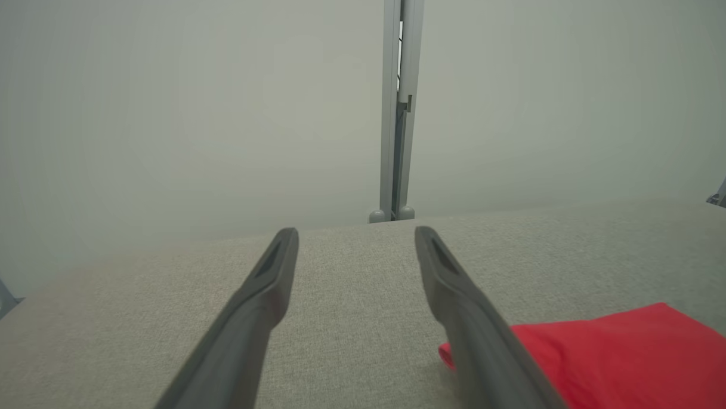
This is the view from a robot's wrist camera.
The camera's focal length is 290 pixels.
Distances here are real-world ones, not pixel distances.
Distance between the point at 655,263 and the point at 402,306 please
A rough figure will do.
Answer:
Measured in 3D, the distance from the point at 655,263 to the point at 402,306 is 12in.
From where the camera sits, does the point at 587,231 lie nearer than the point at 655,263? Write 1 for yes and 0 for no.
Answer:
0
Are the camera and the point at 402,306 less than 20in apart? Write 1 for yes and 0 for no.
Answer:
1
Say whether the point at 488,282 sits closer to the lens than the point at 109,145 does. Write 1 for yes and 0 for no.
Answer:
1
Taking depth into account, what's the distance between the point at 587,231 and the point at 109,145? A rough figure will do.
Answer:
The estimated distance from the point at 109,145 to the point at 587,231 is 33in.
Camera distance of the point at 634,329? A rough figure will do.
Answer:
The point at 634,329 has a depth from the camera of 8in.
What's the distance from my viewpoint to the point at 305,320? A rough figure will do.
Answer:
From where the picture was taken, the point at 305,320 is about 10in away.
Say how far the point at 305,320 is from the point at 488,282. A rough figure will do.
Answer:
The straight-line distance between the point at 305,320 and the point at 488,282 is 7in.
